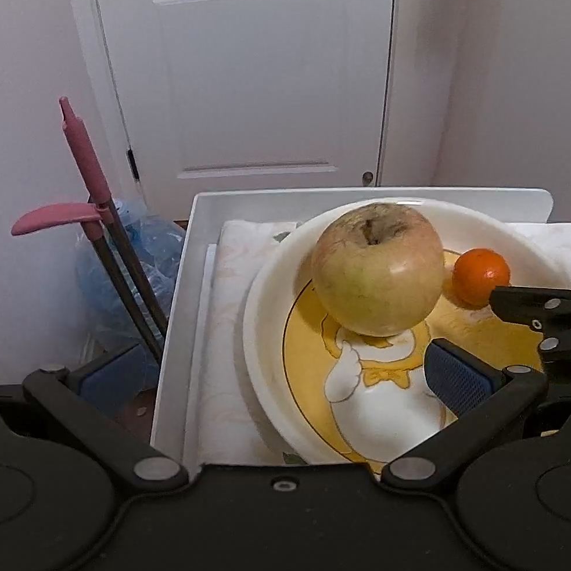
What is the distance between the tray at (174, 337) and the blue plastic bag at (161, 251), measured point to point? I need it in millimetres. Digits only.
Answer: 632
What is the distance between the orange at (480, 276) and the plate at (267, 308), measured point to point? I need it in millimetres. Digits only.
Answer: 126
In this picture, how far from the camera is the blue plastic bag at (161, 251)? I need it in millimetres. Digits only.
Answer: 811
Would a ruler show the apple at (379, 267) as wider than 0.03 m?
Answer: yes
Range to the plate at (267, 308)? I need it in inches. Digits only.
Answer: 9.1
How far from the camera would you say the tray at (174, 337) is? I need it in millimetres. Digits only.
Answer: 208
